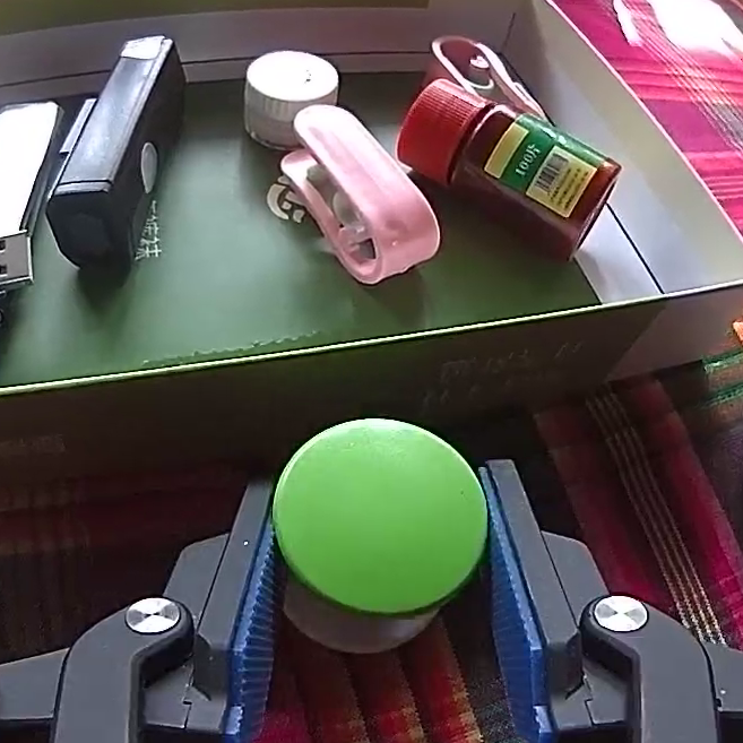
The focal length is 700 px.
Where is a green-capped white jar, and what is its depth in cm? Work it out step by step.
Location: (380, 530)
Edge pixels: (277, 549), (488, 519)
Apparent size = √((488 − 277)² + (549 − 519)²) = 213 px
Real size ≈ 3.2 cm
Distance = focal length × real size ÷ apparent size = 700 × 3.2 ÷ 213 = 10.5 cm
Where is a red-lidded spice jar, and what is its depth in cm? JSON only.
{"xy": [510, 163], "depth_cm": 17.2}
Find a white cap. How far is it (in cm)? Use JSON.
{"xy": [292, 95], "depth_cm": 18.8}
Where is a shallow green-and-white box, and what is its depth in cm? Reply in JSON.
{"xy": [176, 429], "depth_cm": 12.3}
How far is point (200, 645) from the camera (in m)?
0.074
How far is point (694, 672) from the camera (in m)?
0.065
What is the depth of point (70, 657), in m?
0.068
